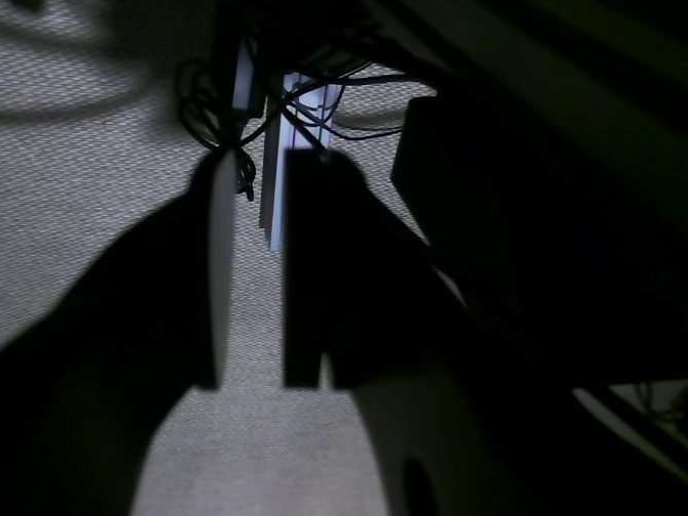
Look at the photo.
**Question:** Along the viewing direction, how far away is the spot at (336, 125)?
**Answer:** 64.7 centimetres, roughly.

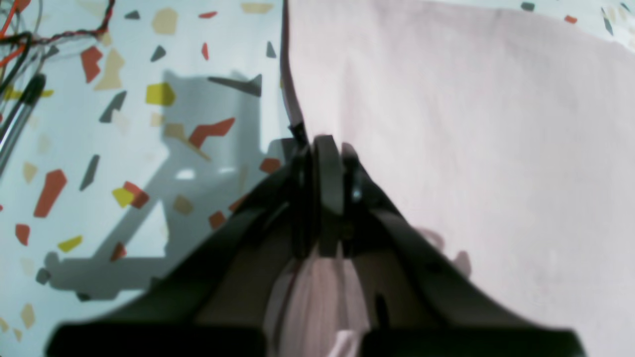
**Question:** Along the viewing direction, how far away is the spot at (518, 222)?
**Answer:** 15.8 centimetres, roughly.

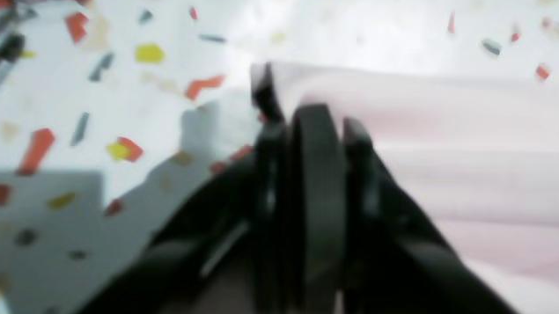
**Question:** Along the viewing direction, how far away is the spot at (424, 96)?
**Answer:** 19.6 centimetres, roughly.

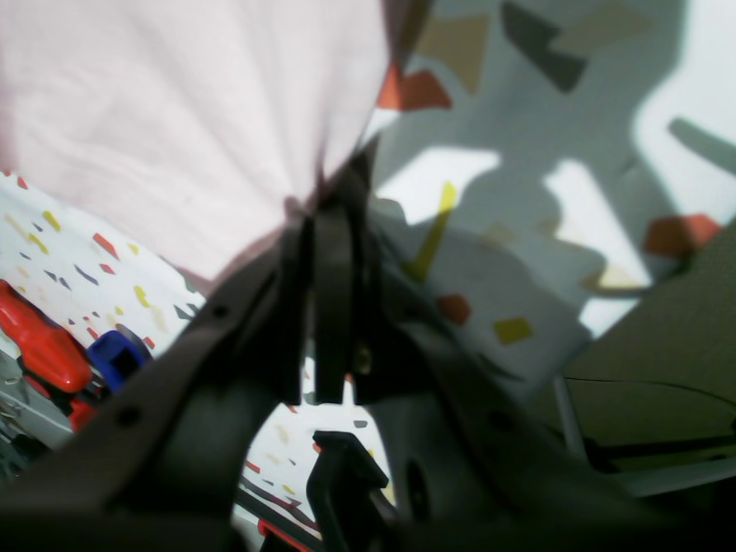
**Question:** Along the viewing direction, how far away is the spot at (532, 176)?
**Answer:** 10.1 centimetres, roughly.

